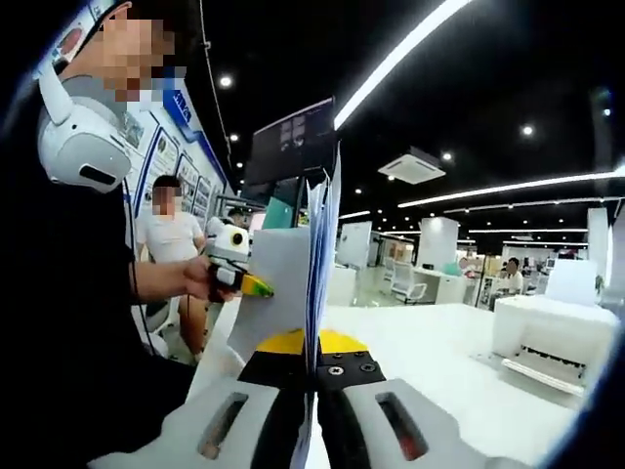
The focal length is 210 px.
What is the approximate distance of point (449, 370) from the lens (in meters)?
0.279

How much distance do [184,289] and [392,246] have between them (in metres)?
5.722

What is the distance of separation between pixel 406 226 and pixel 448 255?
1641 millimetres

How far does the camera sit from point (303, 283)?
10.22 inches

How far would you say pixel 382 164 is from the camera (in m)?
3.548

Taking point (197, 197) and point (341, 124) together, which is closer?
point (341, 124)

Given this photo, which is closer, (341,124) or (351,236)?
(341,124)

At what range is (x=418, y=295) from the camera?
115.16 inches

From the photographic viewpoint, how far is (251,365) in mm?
71

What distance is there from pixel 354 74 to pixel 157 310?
2.788 meters

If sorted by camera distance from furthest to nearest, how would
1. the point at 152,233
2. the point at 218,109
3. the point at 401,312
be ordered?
the point at 218,109 > the point at 152,233 > the point at 401,312

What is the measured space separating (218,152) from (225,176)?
111.0 cm

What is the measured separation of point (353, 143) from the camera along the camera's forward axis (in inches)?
130.15

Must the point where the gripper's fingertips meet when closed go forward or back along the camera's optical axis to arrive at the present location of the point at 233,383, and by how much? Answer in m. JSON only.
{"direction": "back", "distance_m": 0.072}

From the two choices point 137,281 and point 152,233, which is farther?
point 152,233

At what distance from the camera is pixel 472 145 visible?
2.261 m

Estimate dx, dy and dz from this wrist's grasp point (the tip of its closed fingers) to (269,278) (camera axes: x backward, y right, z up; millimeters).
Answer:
(-162, -73, -5)

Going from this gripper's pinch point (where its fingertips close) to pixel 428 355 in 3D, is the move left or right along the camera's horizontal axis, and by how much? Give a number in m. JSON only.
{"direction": "right", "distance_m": 0.257}

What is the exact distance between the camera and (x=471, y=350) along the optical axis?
0.350m

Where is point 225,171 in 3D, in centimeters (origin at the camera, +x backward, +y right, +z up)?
(-470.7, -219.3, 167.6)

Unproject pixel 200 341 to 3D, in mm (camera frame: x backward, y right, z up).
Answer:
(-1052, -707, -664)

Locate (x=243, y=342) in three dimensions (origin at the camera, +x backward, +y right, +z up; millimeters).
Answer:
(-275, -104, -161)

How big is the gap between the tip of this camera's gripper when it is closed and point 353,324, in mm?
476

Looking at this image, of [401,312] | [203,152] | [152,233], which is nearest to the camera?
[401,312]

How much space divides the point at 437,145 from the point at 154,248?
380.3cm

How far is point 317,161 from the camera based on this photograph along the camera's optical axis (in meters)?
0.811

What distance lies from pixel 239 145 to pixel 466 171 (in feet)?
15.529
